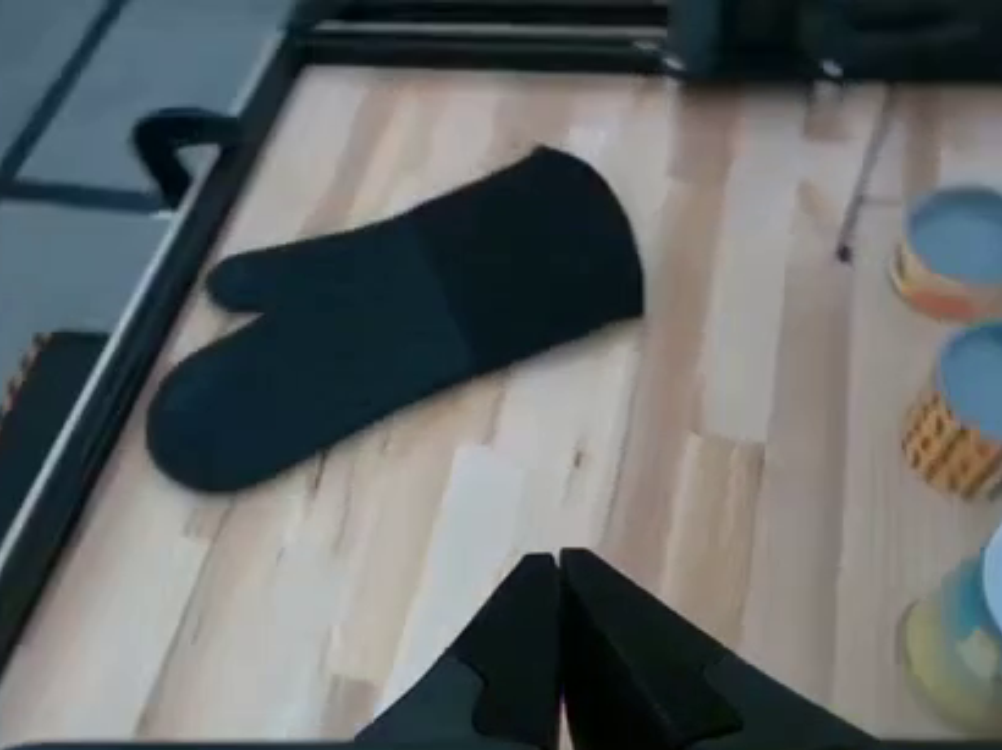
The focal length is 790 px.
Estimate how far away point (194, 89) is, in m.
2.15
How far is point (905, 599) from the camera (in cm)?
35.6
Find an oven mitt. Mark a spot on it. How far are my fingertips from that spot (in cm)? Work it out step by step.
Where the fingertips would meet: at (553, 586), depth ≈ 11.0 cm
Oven mitt: at (409, 304), depth ≈ 51.4 cm
Forward = object depth - fingertip depth = 51.4 - 11.0 = 40.4 cm
Right of the fingertips ≈ -5.6 cm
Down from the fingertips ≈ -11.2 cm
Total distance = √(forward² + right² + down²) = √(40.4² + (-5.6)² + (-11.2)²) = 42.3 cm
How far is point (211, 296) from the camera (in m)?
0.55
